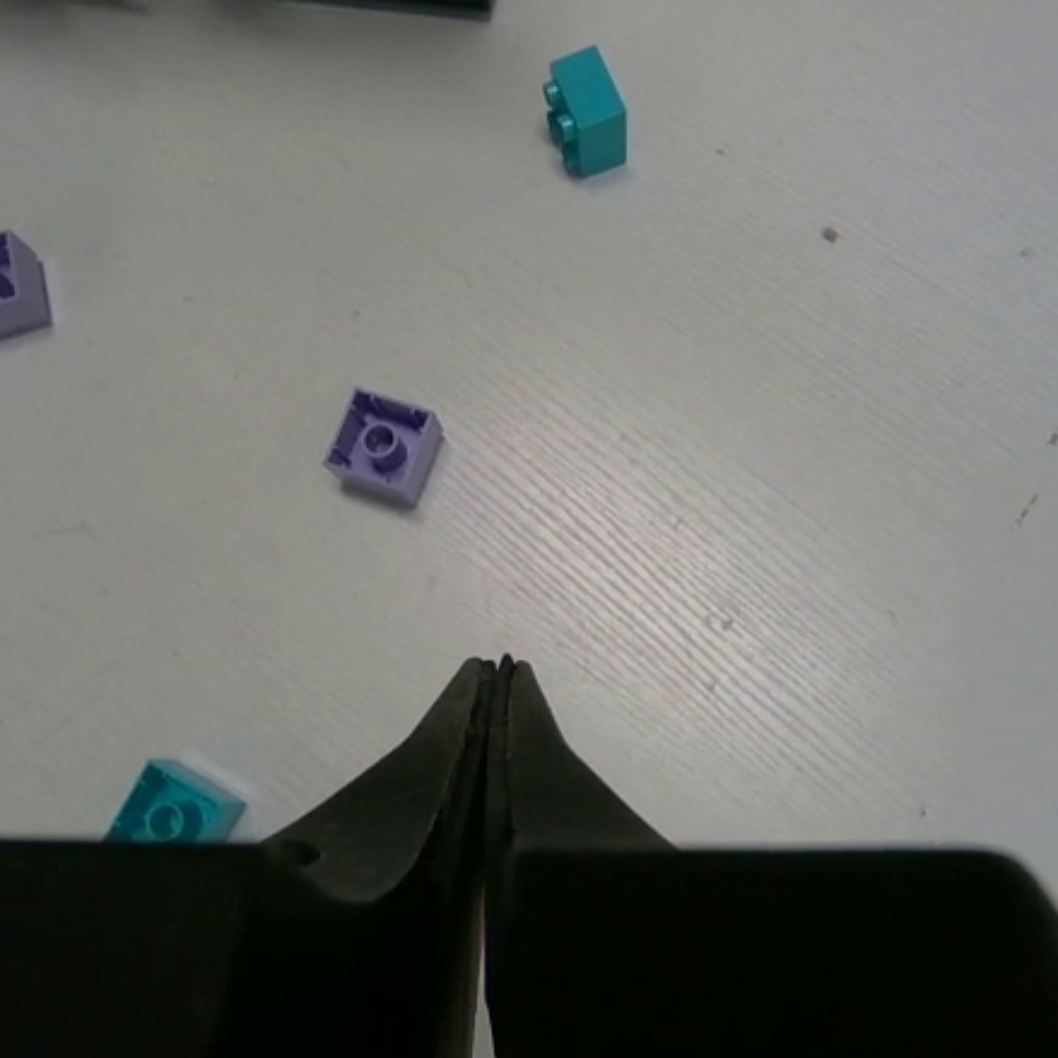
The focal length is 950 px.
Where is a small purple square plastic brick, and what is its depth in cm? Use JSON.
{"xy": [384, 449], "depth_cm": 35.4}
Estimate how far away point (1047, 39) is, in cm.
37.2
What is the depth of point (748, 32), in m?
0.38
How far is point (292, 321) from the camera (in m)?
0.38
